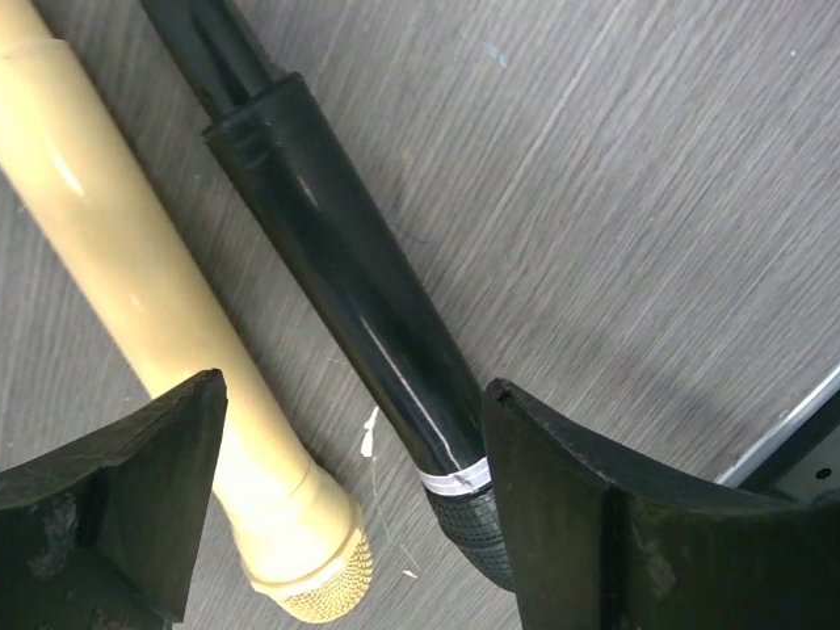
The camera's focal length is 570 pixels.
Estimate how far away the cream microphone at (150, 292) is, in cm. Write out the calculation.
Physical span ≈ 3.3 cm
Endpoints: (101, 322), (196, 264)
Span in pixels = √((196 − 101)² + (322 − 264)²) = 111 px
Depth = focal length × physical span ÷ span in pixels = 570 × 3.3 ÷ 111 = 16.9 cm
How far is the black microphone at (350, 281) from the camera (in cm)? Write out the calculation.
Physical span ≈ 3.1 cm
Endpoints: (313, 304), (401, 250)
Span in pixels = √((401 − 313)² + (304 − 250)²) = 103 px
Depth = focal length × physical span ÷ span in pixels = 570 × 3.1 ÷ 103 = 17.2 cm
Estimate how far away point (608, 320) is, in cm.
20.7
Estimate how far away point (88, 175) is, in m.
0.15
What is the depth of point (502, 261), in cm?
19.4
